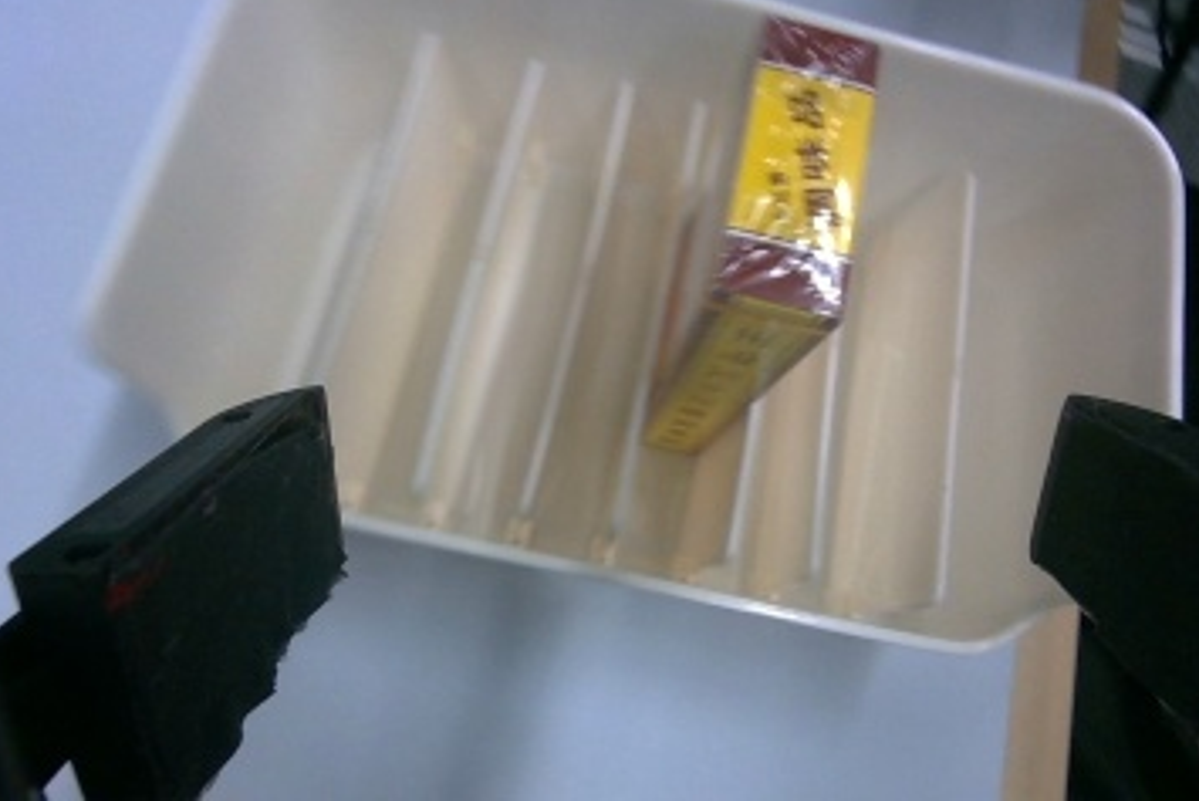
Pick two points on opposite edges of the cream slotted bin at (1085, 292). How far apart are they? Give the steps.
Real size ≈ 23.5 cm
Edge pixels: (139, 174), (1179, 395)
Size in the image = √((1179 - 139)² + (395 - 174)²) = 1063 px
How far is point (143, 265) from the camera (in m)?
0.154
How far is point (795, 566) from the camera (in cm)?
22.8
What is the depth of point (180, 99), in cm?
15.9
